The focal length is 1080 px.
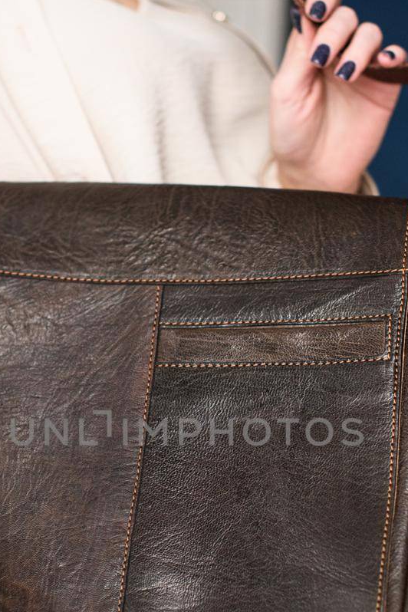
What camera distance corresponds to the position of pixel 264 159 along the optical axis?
1122 millimetres

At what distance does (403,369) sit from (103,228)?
23 cm

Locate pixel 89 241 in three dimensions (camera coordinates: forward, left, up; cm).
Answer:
(76, 8, 4)

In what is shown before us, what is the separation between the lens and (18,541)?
666 millimetres

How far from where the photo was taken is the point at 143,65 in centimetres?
102

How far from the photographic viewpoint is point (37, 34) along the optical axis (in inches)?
38.2

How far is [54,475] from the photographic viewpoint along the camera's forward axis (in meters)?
0.68

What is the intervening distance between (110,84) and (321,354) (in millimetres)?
414

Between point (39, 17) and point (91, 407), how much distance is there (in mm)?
428

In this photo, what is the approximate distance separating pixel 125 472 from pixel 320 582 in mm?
143

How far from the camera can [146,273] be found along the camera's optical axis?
737 mm

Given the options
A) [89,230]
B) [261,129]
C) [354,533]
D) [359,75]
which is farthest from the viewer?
[261,129]

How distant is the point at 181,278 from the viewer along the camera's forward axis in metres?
0.73

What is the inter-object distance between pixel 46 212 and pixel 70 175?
205 mm

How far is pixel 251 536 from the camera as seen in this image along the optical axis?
63 centimetres

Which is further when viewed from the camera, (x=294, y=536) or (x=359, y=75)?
(x=359, y=75)

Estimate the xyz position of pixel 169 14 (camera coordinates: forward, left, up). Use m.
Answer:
(1.15, 0.04, 0.30)

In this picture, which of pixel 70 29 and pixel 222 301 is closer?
pixel 222 301

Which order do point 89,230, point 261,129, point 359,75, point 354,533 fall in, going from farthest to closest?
point 261,129, point 359,75, point 89,230, point 354,533

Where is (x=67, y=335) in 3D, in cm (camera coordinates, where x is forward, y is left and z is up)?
(72, 9, -2)

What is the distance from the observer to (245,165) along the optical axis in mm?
1111

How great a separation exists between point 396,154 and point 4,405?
249 cm

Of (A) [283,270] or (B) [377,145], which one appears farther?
(B) [377,145]
